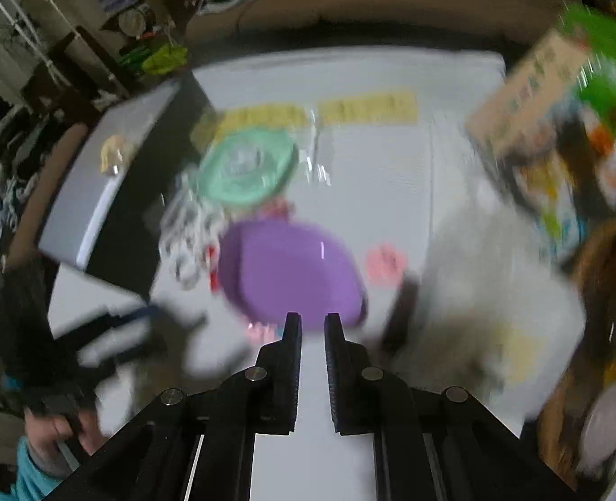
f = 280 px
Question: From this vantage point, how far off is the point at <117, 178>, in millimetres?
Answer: 454 millimetres

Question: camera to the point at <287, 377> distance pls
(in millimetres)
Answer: 78 millimetres

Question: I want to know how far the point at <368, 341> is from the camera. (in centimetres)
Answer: 24.3 centimetres

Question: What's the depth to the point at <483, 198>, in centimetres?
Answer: 24.6 centimetres

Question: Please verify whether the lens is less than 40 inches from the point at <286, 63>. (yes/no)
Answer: Yes

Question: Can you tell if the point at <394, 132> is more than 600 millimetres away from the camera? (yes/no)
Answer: No

